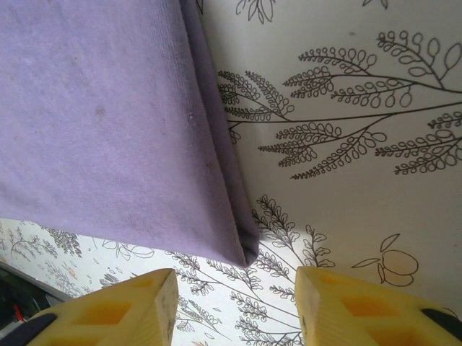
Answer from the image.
[request] Forward distance along the gripper's pointing direction, fingertips to the cloth at (116, 148)? No need to be exact.
[reply] Approximately 4 cm.
[request] Should the hand be moved left or right to match up with the cloth at (116, 148)?
[reply] Left.
